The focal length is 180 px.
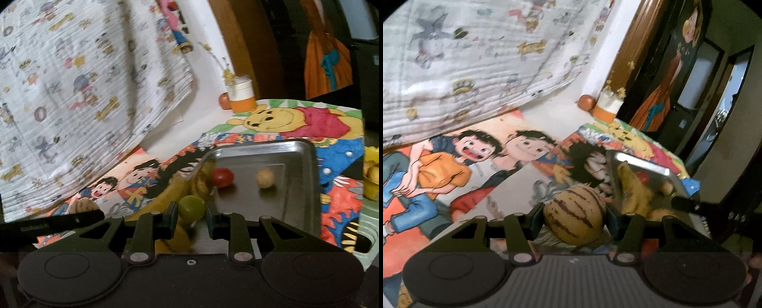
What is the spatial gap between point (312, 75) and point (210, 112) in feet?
1.838

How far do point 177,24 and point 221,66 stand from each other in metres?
0.224

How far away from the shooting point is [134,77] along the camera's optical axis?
0.409m

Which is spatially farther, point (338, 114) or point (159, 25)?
point (159, 25)

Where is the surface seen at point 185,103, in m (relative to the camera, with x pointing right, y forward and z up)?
(-0.019, 0.543, 0.191)

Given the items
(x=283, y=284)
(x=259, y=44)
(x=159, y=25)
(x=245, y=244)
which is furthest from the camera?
(x=259, y=44)

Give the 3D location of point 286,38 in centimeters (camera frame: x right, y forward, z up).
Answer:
(40.5, 53.1, 52.8)

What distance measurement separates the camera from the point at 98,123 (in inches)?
14.68

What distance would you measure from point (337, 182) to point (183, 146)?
1.143 ft

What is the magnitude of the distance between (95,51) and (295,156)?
47.6cm

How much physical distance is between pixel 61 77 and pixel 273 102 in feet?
1.911

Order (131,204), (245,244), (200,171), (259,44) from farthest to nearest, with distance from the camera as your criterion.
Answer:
1. (259,44)
2. (131,204)
3. (200,171)
4. (245,244)

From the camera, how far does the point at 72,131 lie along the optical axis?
0.338m

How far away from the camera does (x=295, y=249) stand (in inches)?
2.15

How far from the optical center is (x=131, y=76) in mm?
401

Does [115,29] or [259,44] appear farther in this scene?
[259,44]

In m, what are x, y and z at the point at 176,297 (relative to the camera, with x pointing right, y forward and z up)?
(-0.004, 0.038, -0.037)

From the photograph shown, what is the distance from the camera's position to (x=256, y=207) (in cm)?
20.2

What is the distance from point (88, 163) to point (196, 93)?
394mm

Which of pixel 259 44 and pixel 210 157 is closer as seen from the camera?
pixel 210 157

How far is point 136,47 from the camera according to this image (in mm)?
391

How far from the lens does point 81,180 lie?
1.233ft
